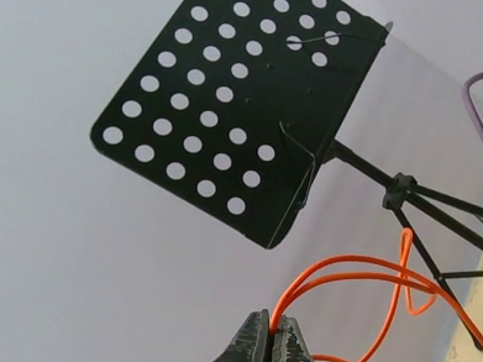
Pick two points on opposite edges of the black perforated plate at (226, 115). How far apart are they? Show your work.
Physical size ≈ 26.9 cm
Edge pixels: (158, 37), (334, 139)
Size in pixels = sqrt((334 - 158)^2 + (139 - 37)^2) = 203 px
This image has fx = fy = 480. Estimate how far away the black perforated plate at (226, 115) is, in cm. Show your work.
Distance from the camera = focal length * physical size / size in pixels = 480 * 26.9 / 203 = 63.6 cm
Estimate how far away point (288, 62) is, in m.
0.675
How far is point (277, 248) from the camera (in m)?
0.902
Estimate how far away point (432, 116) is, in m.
1.056
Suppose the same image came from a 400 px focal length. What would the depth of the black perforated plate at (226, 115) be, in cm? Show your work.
Distance from the camera = focal length * physical size / size in pixels = 400 * 26.9 / 203 = 53.0 cm
